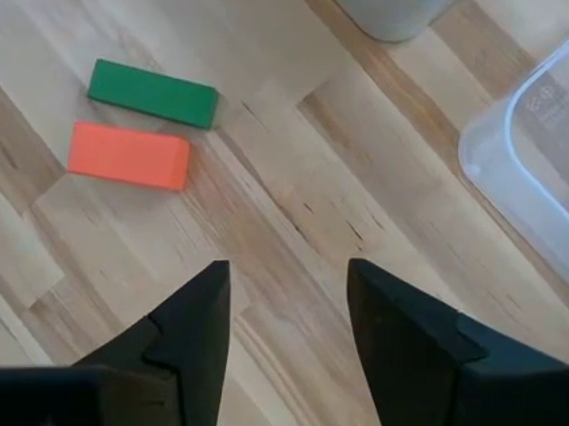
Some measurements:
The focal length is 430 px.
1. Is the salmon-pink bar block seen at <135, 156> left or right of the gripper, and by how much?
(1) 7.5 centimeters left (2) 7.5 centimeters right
(1) 7.5 centimeters left
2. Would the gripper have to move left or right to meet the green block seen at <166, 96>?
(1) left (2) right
(1) left
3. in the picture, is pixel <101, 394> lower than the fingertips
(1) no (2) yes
(2) yes
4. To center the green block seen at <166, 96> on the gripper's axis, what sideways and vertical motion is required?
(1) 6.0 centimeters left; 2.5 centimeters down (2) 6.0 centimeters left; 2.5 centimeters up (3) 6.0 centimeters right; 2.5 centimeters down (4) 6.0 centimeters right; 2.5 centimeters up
(2) 6.0 centimeters left; 2.5 centimeters up
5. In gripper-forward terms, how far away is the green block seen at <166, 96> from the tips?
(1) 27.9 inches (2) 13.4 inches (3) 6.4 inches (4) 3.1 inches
(3) 6.4 inches
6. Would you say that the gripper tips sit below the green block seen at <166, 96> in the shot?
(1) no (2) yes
(2) yes
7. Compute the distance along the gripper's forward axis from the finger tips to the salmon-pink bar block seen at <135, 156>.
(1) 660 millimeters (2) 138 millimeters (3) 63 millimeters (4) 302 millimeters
(2) 138 millimeters
